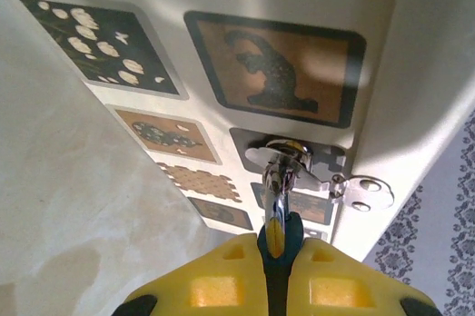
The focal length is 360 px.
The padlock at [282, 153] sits 1.1 inches from the gripper's fingertips.
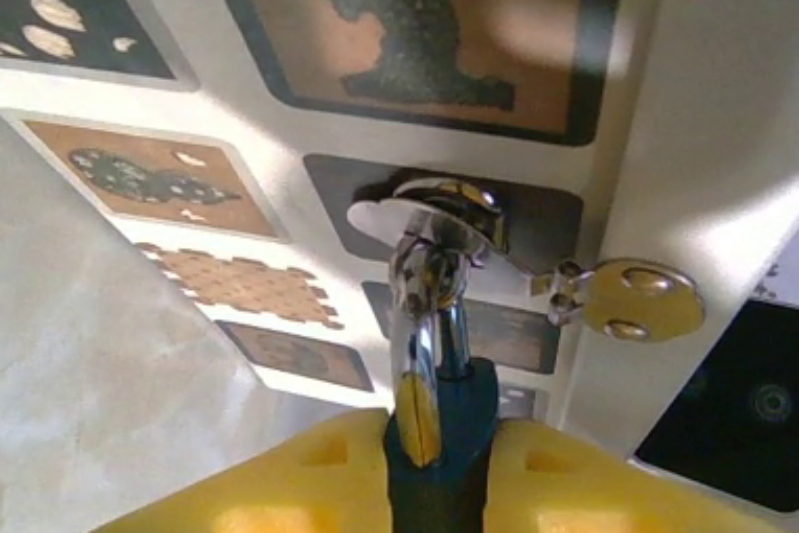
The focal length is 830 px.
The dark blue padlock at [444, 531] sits 0.4 inches from the gripper's fingertips.
